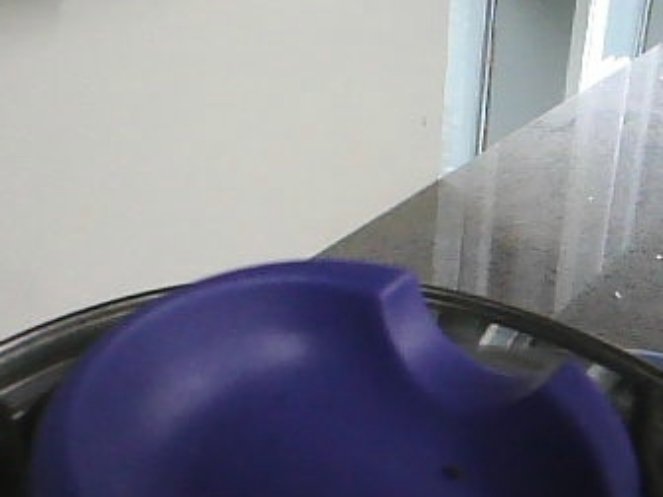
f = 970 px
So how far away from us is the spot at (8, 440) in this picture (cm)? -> I'd estimate 9.9 centimeters.
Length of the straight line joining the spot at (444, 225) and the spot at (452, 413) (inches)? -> Approximately 27.5 inches.
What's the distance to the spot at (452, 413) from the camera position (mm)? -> Depth: 115 millimeters.
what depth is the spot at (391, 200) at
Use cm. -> That's 84.5 centimeters.
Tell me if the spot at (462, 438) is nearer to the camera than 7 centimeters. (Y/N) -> N
